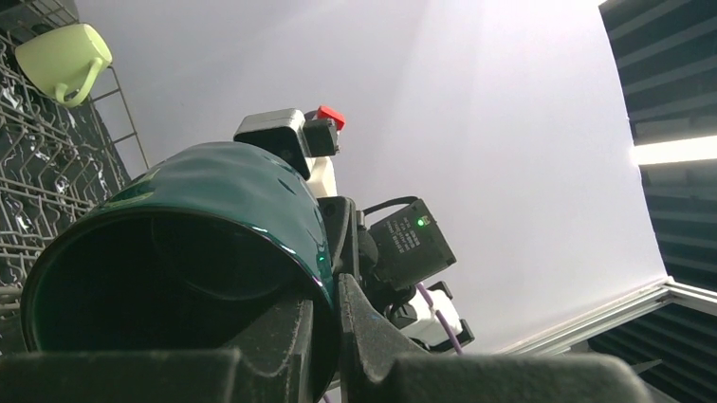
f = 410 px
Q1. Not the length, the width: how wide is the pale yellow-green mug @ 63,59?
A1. ~12 cm

